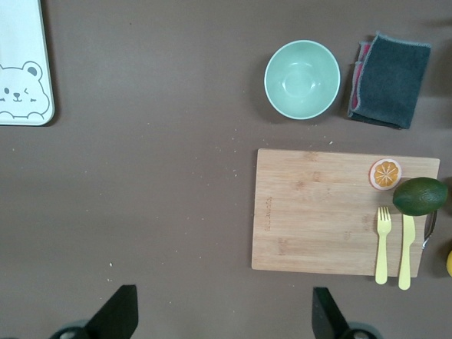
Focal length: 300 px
Can you tell me the distance from the gripper's fingers to the pale green bowl at column 302, row 77?
I estimate 43.0 cm.
Can you tell me the distance from the gripper's fingers to the cutting board at column 318, row 201?
I estimate 41.4 cm.
